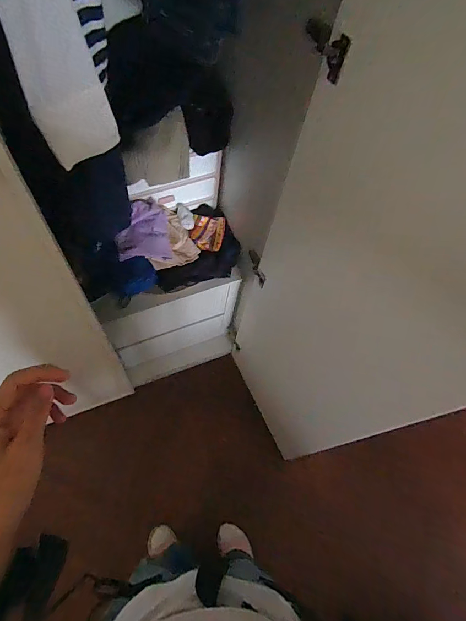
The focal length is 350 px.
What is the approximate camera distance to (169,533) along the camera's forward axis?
1.329 metres

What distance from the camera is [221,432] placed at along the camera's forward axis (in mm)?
1541

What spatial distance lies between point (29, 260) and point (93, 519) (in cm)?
104.4

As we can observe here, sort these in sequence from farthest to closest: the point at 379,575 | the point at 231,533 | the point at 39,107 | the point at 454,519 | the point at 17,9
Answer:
the point at 231,533 → the point at 379,575 → the point at 454,519 → the point at 39,107 → the point at 17,9

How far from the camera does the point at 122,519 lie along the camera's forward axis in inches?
50.57

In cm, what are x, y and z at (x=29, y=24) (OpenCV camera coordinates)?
(-23.6, -32.8, 36.5)

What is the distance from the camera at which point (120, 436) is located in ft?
4.481

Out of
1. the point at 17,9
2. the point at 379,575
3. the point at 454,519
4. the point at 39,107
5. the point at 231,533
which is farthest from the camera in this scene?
the point at 231,533

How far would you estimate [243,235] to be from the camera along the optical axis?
1125mm

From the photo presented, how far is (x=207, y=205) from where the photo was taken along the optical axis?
118.2cm

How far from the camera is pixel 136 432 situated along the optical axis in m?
1.406

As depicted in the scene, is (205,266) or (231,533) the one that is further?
(231,533)

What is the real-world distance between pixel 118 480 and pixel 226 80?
136.0 centimetres

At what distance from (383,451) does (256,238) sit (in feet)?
2.571

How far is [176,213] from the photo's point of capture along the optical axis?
1101 millimetres

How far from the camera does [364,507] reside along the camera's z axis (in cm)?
124.2

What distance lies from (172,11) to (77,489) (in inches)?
57.38

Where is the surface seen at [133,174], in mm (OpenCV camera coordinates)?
(-289, -383, 948)

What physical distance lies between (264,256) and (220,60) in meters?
0.481

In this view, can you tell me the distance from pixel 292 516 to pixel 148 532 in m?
0.534

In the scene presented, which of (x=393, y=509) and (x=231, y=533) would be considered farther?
(x=231, y=533)

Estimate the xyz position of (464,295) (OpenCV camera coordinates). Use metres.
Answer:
(0.314, -0.023, 0.536)

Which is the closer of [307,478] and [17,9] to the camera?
[17,9]
